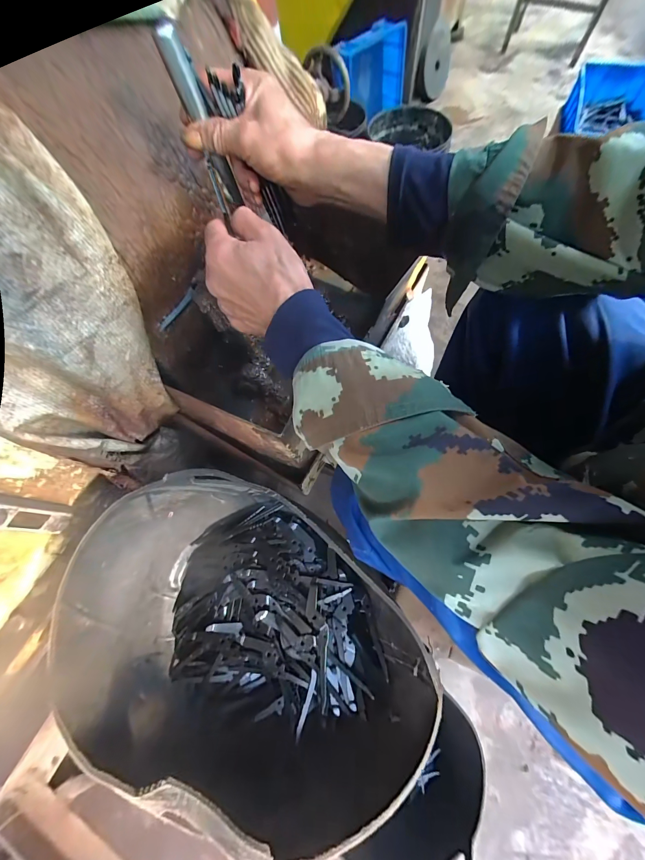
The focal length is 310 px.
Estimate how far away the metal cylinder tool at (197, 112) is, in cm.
29.5
